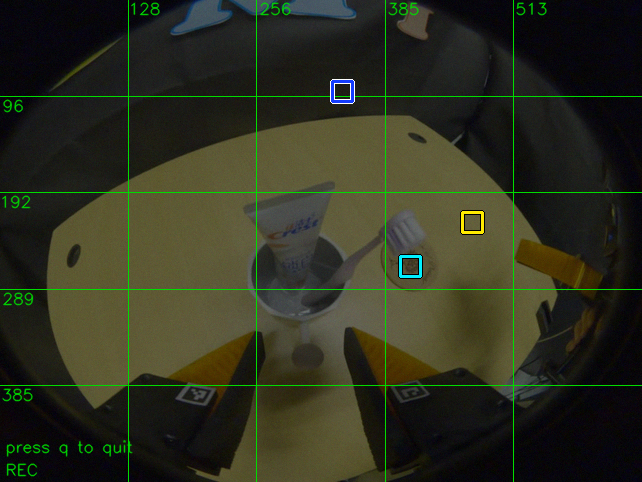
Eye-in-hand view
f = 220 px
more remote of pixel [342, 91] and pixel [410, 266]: Pixel [342, 91].
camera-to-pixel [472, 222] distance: 39 cm.
